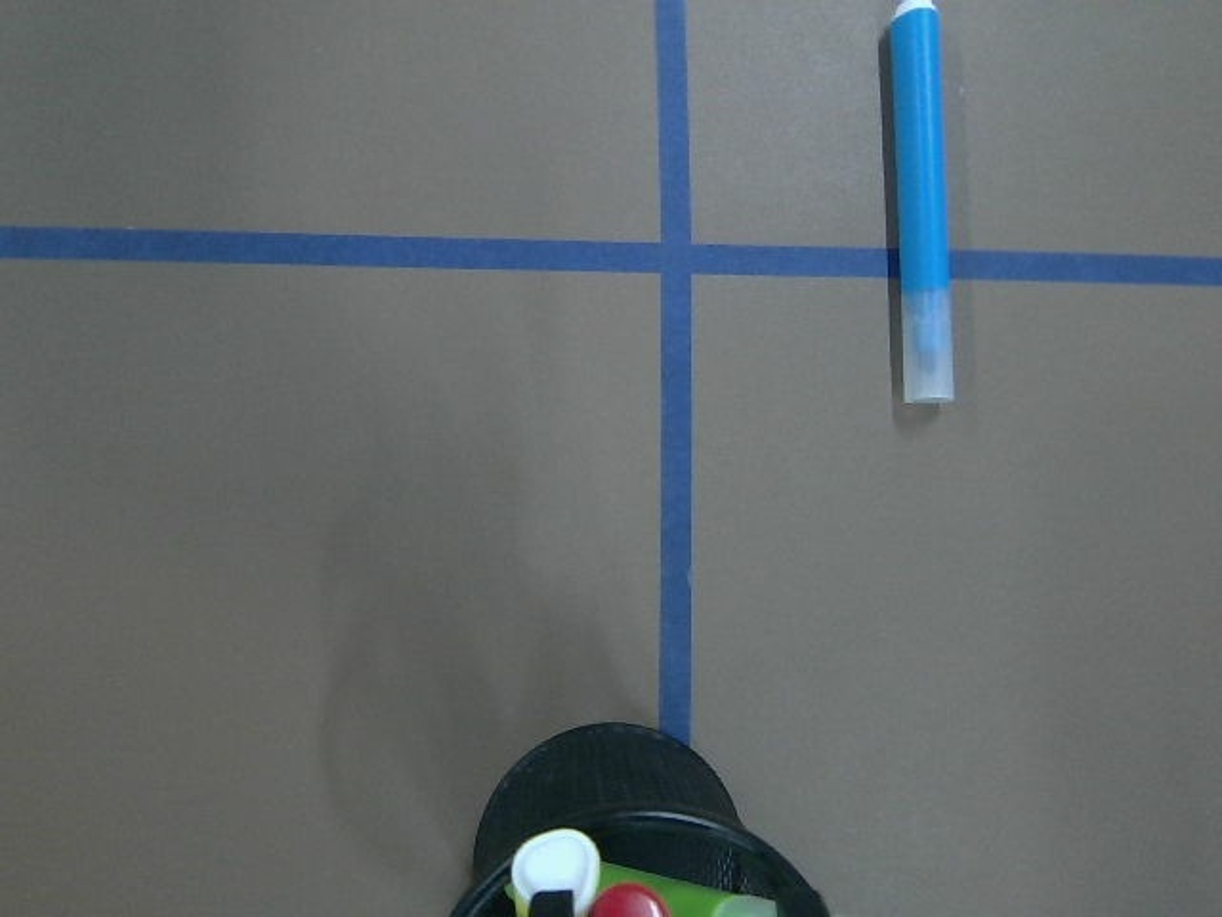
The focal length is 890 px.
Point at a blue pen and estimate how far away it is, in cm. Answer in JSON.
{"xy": [913, 209], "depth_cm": 28.6}
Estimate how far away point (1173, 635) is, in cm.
29.2
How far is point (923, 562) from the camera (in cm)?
28.8
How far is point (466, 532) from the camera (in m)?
0.278
